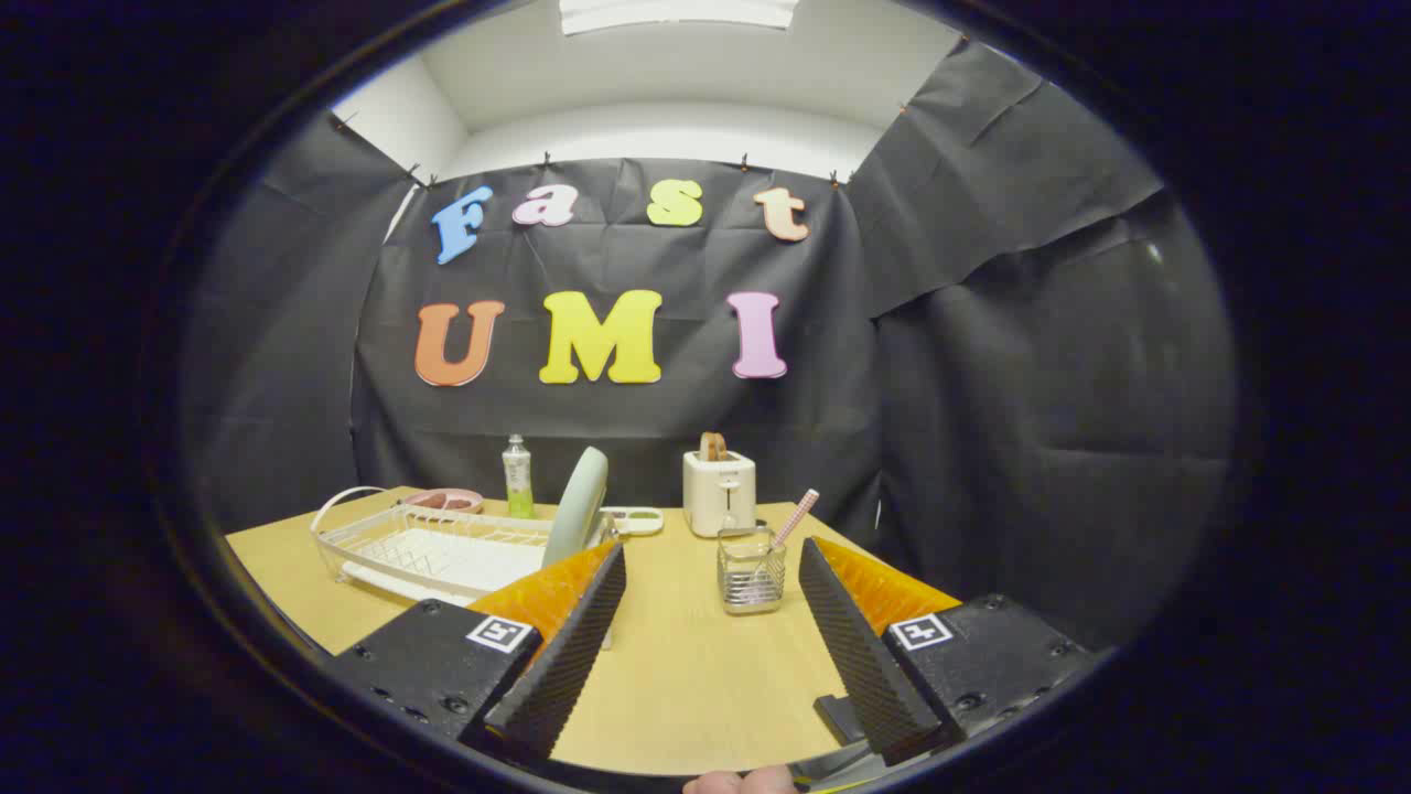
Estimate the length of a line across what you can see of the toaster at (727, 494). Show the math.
True size ≈ 13.3 cm
Opposite edges: (684, 494), (754, 494)
Size in the image = 754 − 684 = 70 px
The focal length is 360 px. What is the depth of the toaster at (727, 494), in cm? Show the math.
Depth = focal length × true size / size in the image = 360 × 13.3 / 70 = 68.4 cm
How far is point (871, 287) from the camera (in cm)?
110.7
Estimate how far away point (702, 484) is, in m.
0.63
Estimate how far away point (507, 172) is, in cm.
89.6
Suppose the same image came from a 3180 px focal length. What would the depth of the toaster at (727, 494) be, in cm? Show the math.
Depth = focal length × true size / size in the image = 3180 × 13.3 / 70 = 604.2 cm
